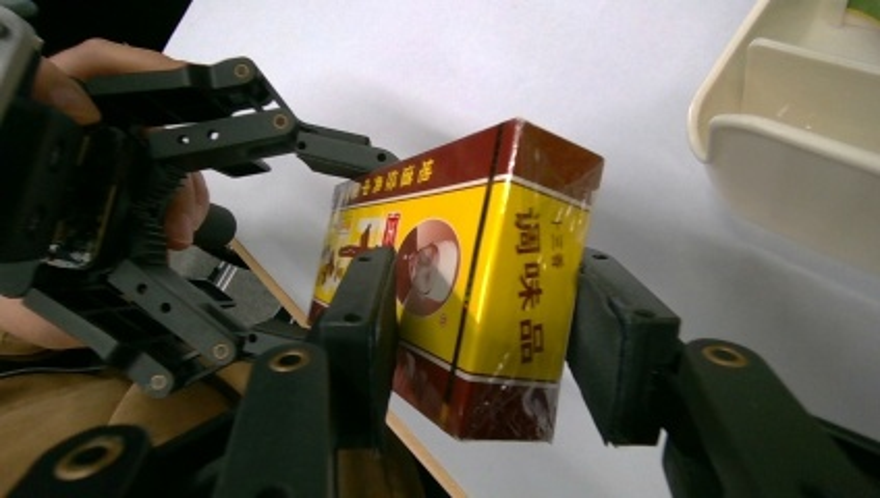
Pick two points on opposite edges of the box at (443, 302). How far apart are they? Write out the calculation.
Actual size: about 6.1 cm
Edge pixels: (423, 414), (476, 132)
Size in the image = sqrt((476 - 423)^2 + (414 - 132)^2) = 287 px
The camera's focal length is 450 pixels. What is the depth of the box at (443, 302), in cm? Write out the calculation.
Depth = focal length * actual size / size in the image = 450 * 6.1 / 287 = 9.6 cm
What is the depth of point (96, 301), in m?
0.150
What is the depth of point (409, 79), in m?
0.289
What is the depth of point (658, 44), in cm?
21.0
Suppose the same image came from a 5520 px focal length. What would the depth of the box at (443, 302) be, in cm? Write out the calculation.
Depth = focal length * actual size / size in the image = 5520 * 6.1 / 287 = 117.3 cm
